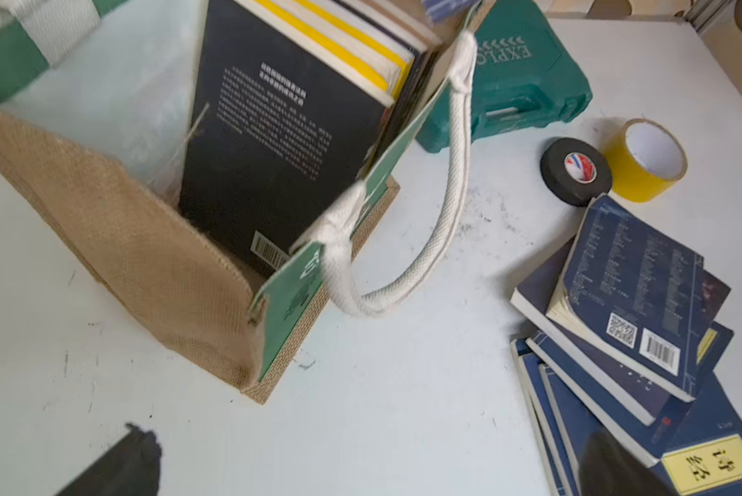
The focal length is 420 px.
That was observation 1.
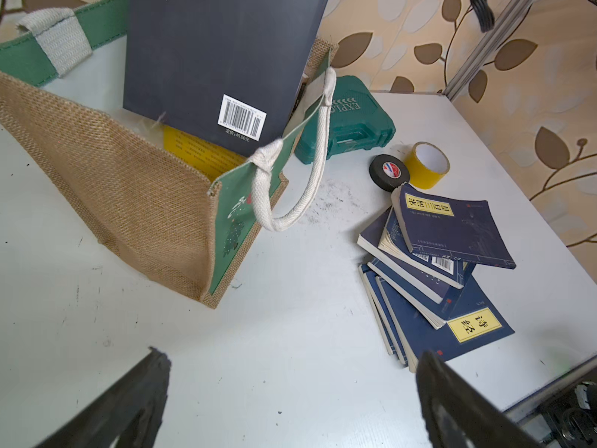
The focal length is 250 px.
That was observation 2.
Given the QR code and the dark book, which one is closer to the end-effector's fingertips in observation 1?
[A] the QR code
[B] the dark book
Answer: B
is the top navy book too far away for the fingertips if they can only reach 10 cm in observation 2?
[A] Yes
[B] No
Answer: A
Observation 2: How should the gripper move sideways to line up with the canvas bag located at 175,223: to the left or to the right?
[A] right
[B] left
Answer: B
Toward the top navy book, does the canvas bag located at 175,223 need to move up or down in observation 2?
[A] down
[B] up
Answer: B
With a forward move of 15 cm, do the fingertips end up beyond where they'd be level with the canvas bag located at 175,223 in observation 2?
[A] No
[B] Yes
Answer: B
